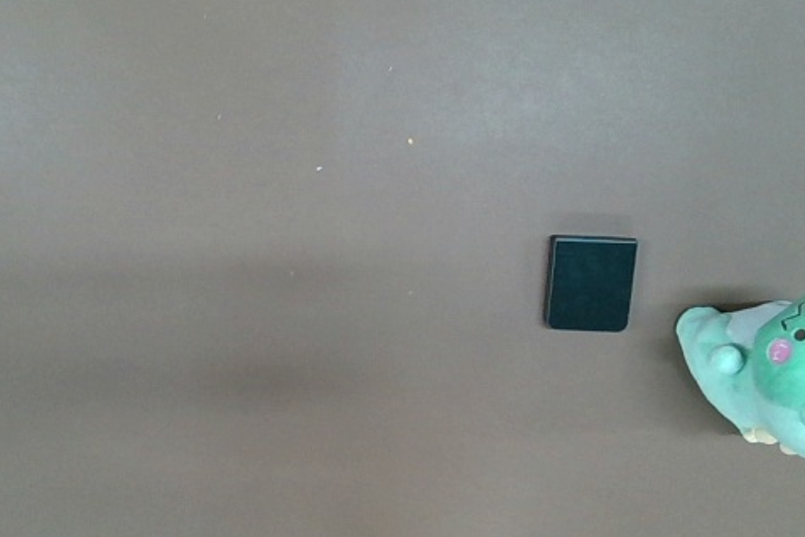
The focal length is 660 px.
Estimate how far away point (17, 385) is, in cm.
64.9
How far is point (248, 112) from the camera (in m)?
0.569
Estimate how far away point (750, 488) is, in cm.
62.3
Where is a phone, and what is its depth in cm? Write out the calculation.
Pixel: (591, 267)
Endpoints: (586, 329), (594, 237)
Span in pixels = √((594 − 586)² + (329 − 237)²) = 92 px
Physical span ≈ 8.3 cm
Depth = focal length × physical span / span in pixels = 660 × 8.3 / 92 = 59.5 cm
